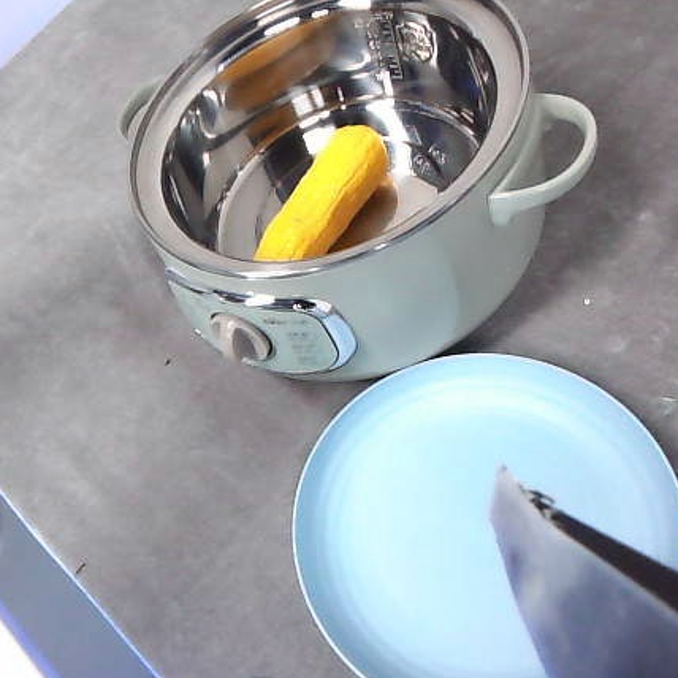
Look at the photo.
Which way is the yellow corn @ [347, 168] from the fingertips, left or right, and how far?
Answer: right 6.0 centimetres
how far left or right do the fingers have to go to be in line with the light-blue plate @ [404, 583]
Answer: right 8.4 centimetres
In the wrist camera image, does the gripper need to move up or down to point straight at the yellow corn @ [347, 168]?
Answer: up
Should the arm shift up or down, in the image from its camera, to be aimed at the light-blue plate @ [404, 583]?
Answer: down
